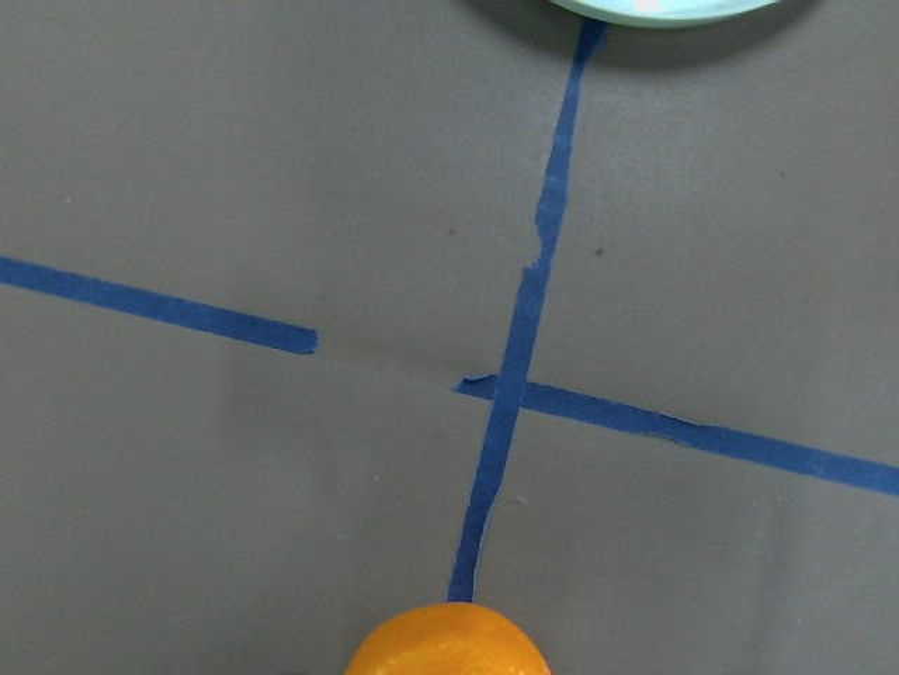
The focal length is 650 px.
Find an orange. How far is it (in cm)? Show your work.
Pixel: (451, 639)
Opposite edges: (365, 638), (528, 638)
Apparent span = 528 - 365 = 163 px
Physical span: about 5.2 cm
Distance from the camera = focal length * physical span / apparent span = 650 * 5.2 / 163 = 20.7 cm
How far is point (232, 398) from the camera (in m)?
0.237
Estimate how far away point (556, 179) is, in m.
0.243
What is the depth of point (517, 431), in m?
0.235
